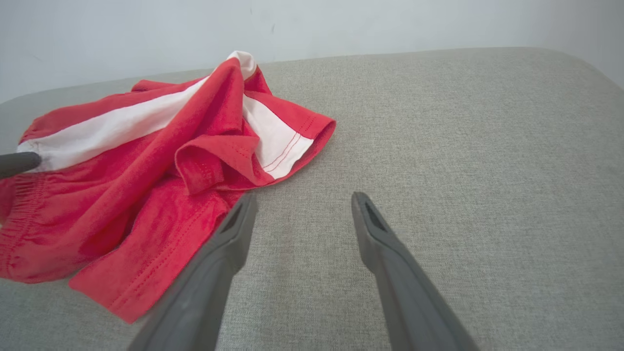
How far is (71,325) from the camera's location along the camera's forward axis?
6.14 inches

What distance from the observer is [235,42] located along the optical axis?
471 mm

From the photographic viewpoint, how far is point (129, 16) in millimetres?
442

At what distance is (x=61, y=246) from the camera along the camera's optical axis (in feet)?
0.455

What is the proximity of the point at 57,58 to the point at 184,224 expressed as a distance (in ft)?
2.335

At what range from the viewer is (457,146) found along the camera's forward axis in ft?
0.660

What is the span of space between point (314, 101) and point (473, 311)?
0.230 m

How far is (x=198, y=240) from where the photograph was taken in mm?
149

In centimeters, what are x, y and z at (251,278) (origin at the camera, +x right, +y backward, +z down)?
(-4.1, -15.9, 5.6)

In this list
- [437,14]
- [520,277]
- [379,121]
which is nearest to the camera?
[520,277]

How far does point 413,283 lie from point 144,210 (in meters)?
0.162

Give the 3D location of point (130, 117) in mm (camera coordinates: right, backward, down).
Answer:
(-131, -167, -56)

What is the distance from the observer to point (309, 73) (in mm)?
306

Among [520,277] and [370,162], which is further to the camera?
[370,162]

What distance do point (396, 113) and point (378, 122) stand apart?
0.022m

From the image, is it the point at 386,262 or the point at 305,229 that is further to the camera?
the point at 305,229

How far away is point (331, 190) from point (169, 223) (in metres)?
0.116

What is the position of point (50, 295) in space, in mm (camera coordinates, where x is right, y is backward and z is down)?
(-199, -168, 77)

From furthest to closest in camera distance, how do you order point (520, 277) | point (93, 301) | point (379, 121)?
point (379, 121) > point (93, 301) > point (520, 277)

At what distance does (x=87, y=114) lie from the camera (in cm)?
17.6

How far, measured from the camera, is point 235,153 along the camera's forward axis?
0.512 feet

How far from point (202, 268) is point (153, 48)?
0.617 meters

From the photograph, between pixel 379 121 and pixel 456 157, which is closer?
pixel 456 157
